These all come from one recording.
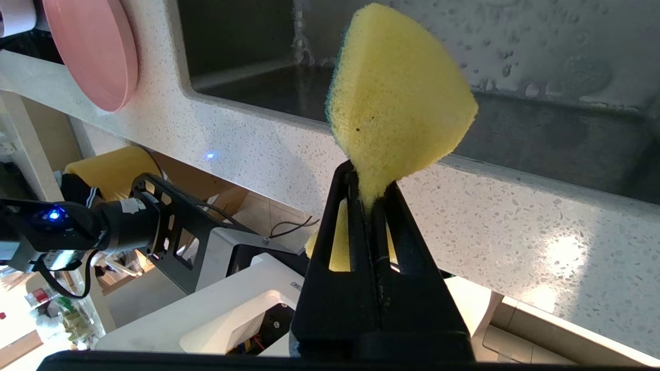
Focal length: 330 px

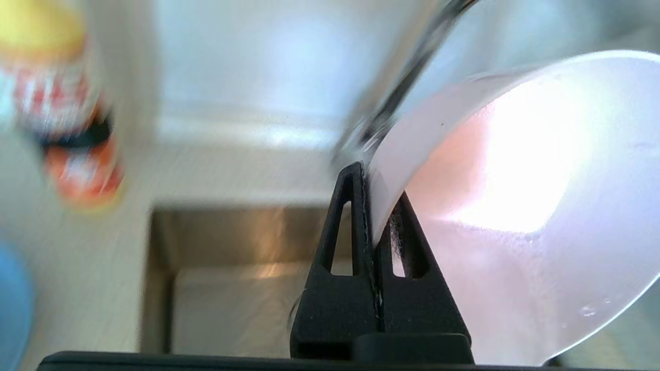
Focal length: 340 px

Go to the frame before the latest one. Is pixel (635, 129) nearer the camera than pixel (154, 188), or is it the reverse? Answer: Pixel (635, 129).
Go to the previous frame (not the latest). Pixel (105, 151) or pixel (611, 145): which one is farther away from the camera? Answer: Pixel (105, 151).
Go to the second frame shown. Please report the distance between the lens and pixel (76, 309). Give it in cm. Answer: 29.0 centimeters.
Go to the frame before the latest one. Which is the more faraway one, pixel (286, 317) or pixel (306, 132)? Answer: Pixel (286, 317).
